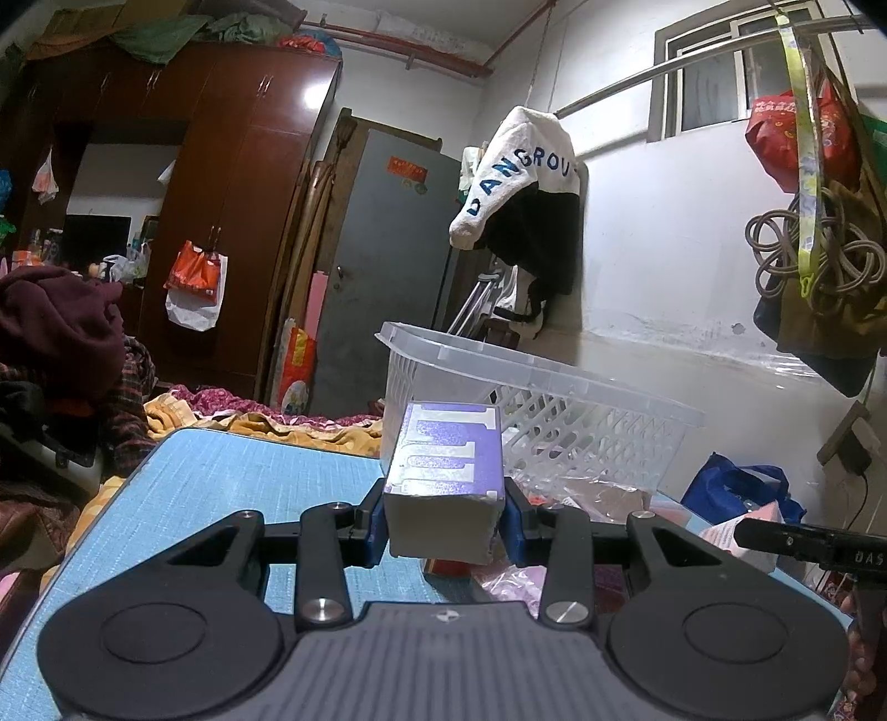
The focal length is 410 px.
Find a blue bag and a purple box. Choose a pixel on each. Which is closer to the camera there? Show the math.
Blue bag: pixel (722, 486), depth ≈ 66.2 cm
Purple box: pixel (444, 489), depth ≈ 12.5 cm
Comparison: 12.5 < 66.2
Answer: purple box
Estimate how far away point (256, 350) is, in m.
2.143
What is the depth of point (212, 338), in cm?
203.8
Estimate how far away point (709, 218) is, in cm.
84.1
